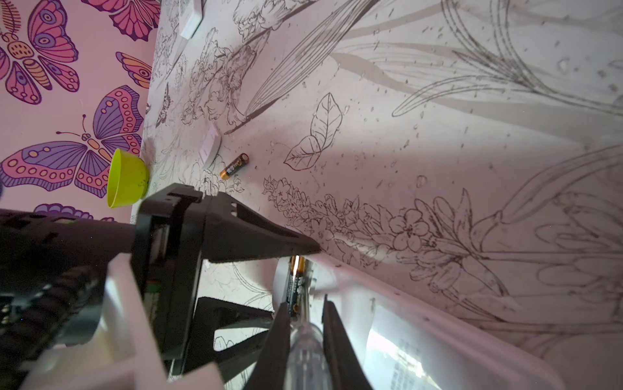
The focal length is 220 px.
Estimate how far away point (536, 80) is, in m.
0.097
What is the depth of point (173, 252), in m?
0.108
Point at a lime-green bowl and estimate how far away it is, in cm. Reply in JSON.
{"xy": [128, 177], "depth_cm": 41.3}
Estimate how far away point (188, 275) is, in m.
0.106
